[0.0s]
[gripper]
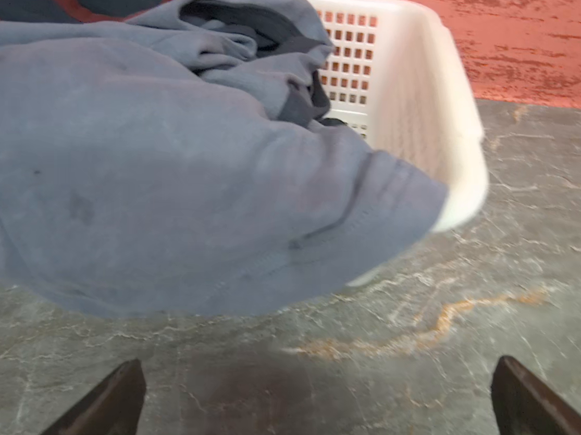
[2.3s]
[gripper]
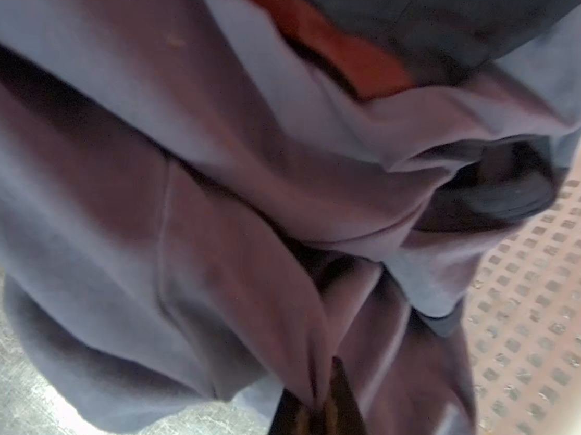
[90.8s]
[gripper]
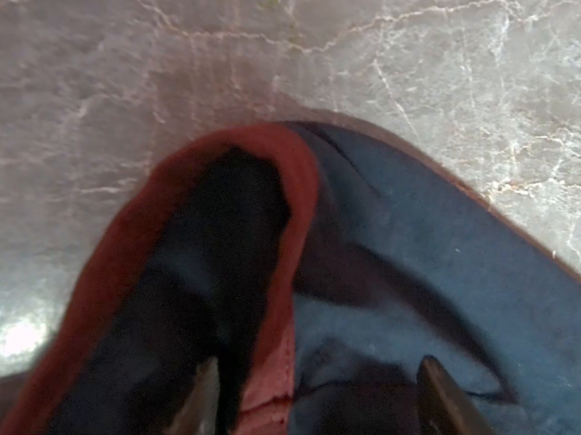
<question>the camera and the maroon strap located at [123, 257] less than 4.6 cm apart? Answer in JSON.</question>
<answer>{"estimate": false}</answer>
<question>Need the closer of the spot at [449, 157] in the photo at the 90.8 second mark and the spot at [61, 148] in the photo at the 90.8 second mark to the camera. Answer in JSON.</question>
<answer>{"estimate": "spot at [61, 148] in the photo at the 90.8 second mark"}</answer>
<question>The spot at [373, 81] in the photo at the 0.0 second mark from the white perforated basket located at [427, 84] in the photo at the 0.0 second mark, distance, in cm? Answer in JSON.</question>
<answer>{"estimate_cm": 11.4}</answer>
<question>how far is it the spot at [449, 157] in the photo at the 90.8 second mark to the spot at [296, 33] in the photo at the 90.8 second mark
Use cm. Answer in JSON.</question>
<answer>{"estimate_cm": 7.0}</answer>
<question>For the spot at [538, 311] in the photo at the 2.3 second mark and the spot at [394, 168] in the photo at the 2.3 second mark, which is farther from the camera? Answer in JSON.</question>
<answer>{"estimate": "spot at [538, 311] in the photo at the 2.3 second mark"}</answer>
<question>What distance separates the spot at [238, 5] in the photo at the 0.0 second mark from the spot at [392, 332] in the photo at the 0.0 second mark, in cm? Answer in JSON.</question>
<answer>{"estimate_cm": 20.8}</answer>
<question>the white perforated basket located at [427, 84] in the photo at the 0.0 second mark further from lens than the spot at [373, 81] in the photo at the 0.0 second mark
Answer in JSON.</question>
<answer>{"estimate": false}</answer>
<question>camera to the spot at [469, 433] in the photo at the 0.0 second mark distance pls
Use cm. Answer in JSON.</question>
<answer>{"estimate_cm": 18.0}</answer>
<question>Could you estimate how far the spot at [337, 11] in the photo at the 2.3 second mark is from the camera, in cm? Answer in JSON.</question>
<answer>{"estimate_cm": 12.6}</answer>
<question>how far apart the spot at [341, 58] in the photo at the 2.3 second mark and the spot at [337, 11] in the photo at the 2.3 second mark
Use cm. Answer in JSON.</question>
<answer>{"estimate_cm": 2.2}</answer>
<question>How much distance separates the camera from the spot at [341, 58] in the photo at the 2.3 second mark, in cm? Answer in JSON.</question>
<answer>{"estimate_cm": 11.9}</answer>
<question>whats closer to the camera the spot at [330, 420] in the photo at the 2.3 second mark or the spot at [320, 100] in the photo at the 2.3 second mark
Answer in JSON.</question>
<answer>{"estimate": "spot at [330, 420] in the photo at the 2.3 second mark"}</answer>
